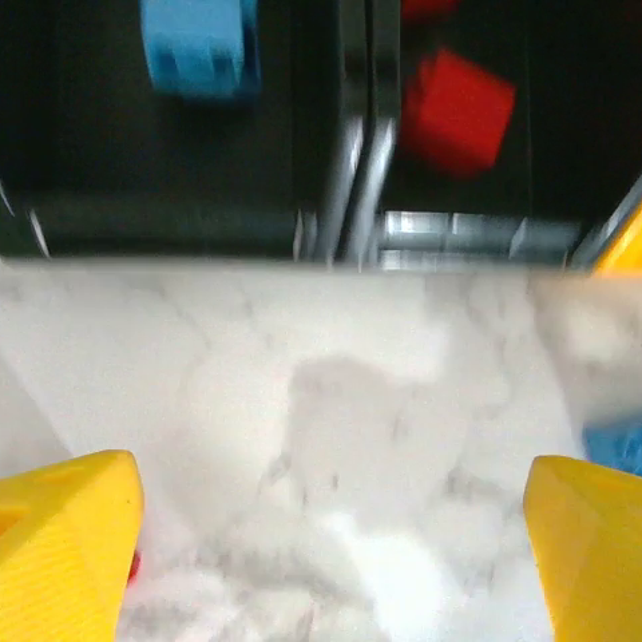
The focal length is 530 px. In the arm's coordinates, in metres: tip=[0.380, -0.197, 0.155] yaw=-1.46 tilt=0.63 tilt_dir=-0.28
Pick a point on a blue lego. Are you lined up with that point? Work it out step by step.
Blue lego: pixel (198, 47)
Going straight down, the gripper lands at: (249, 404)
Error right in the image ≈ -0.026 m
Error up in the image ≈ 0.125 m
Image right, in the arm's axes = (cos(yaw), sin(yaw)) = (cos(-1.46), sin(-1.46)) = (0.111, -0.994)
Image up, in the arm's axes = (-sin(yaw), cos(yaw)) = (0.994, 0.111)
Move = error right × image right + error up × image up = -0.026 × (0.111, -0.994) + 0.125 × (0.994, 0.111) = (0.121, 0.040) m
Goal = tip + move = (0.380, -0.197) + (0.121, 0.040) = (0.501, -0.157) m
Length of the move = √(0.121² + 0.040²) = 0.127 m
Lined up (within 0.02 m)? 0.127 ≥ 0.02, so no
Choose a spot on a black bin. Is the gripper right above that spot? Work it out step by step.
Black bin: pixel (170, 147)
Going straight down, the gripper lands at: (249, 404)
Error right in the image ≈ -0.037 m
Error up in the image ≈ 0.109 m
Image right, in the arm's axes = (cos(yaw), sin(yaw)) = (cos(-1.46), sin(-1.46)) = (0.111, -0.994)
Image up, in the arm's axes = (-sin(yaw), cos(yaw)) = (0.994, 0.111)
Move = error right × image right + error up × image up = -0.037 × (0.111, -0.994) + 0.109 × (0.994, 0.111) = (0.104, 0.049) m
Goal = tip + move = (0.380, -0.197) + (0.104, 0.049) = (0.484, -0.148) m
Length of the move = √(0.104² + 0.049²) = 0.115 m
Lined up (within 0.02 m)? 0.115 ≥ 0.02, so no
